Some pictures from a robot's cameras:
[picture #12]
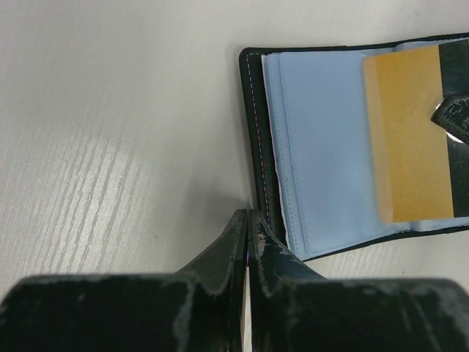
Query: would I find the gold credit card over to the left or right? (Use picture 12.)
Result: right
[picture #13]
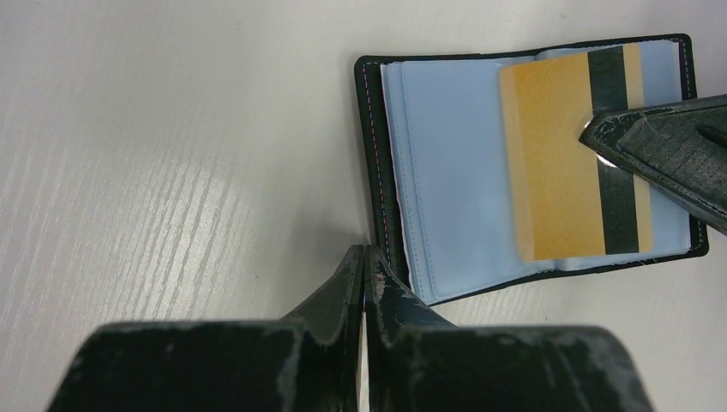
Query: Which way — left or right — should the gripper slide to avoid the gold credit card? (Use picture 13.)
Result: left
